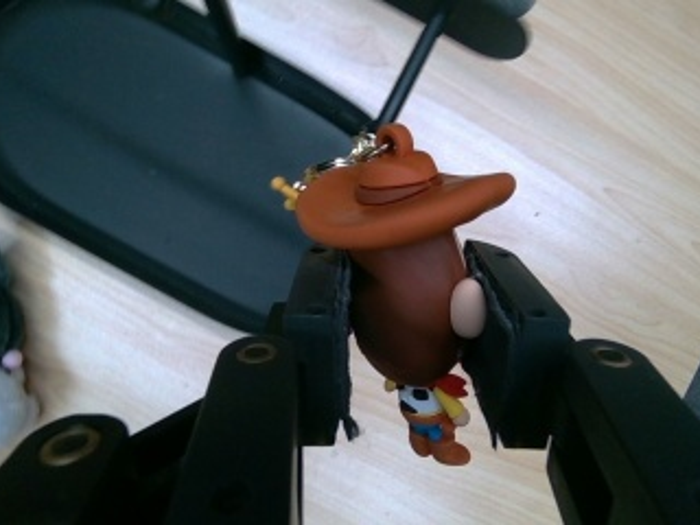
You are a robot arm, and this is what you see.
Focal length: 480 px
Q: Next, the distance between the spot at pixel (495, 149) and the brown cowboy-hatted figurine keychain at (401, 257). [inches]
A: About 10.1in.
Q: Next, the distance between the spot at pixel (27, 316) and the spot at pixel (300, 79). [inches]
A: About 9.0in.
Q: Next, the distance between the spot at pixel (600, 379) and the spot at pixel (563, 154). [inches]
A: About 11.5in.
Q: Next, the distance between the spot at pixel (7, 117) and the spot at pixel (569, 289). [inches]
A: About 14.9in.
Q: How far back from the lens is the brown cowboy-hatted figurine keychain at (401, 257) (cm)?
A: About 9.0cm.
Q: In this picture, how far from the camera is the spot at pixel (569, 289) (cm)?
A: About 32.0cm.
